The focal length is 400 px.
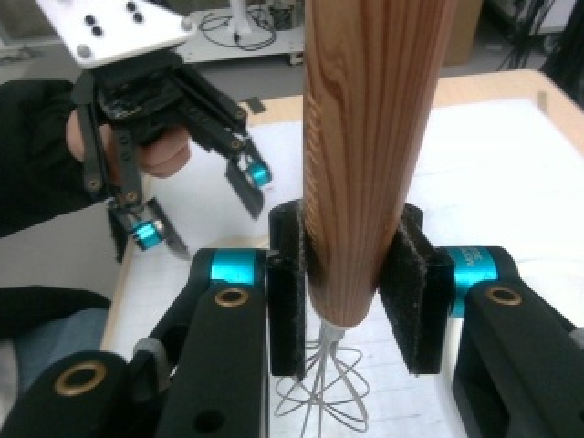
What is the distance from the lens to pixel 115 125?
0.826 ft

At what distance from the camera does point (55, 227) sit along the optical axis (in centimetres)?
138.9

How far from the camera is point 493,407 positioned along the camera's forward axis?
0.067 metres

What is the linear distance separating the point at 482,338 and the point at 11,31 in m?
3.101

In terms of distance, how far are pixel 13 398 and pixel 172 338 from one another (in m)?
0.419

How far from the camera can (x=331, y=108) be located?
0.204ft

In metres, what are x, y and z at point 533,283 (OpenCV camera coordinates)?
(0.204, 0.055, 0.329)

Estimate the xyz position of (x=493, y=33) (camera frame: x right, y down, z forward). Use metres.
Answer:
(1.041, -0.958, 2.007)

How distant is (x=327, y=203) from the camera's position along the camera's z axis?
77mm

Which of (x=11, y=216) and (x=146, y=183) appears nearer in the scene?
(x=11, y=216)

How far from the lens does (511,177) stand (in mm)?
430

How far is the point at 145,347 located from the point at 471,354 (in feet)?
0.188

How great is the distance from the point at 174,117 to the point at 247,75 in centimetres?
176.5

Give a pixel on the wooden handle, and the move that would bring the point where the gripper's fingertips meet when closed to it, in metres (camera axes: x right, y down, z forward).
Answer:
[365, 154], offset (0.001, -0.017, -0.046)

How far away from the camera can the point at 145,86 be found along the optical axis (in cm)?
25.5

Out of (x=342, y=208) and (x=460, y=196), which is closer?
(x=342, y=208)

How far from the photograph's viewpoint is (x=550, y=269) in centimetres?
33.6
